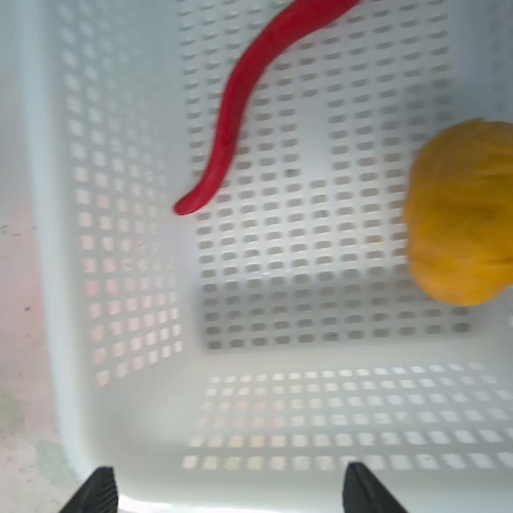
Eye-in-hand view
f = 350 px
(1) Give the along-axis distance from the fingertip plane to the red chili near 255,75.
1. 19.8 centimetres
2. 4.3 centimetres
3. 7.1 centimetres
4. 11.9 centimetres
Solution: 1
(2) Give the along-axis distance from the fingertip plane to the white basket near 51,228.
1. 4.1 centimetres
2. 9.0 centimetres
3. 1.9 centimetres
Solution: 2
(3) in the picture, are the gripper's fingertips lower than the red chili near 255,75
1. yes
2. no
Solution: 1
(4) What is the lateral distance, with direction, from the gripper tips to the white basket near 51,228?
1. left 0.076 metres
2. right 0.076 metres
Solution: 1
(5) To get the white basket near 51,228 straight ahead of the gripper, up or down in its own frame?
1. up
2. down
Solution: 1
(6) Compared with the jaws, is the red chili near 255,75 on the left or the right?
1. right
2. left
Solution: 1
